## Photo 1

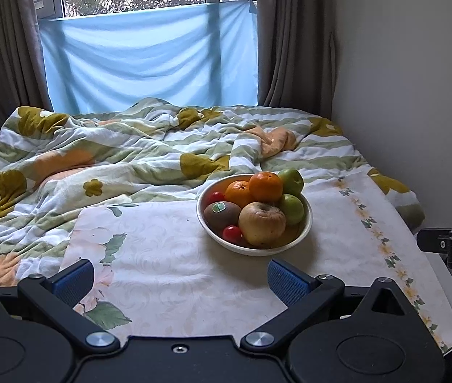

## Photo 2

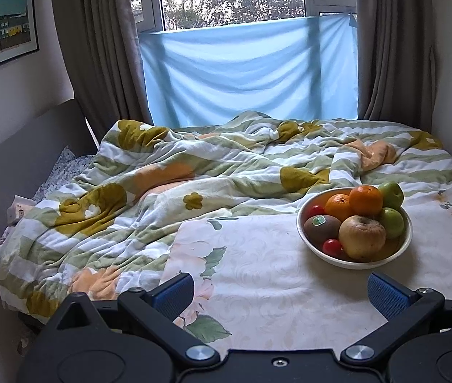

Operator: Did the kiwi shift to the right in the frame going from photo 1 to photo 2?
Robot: Yes
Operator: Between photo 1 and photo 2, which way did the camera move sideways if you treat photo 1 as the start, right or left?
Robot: Left
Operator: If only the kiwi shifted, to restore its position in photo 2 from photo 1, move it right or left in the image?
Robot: Right
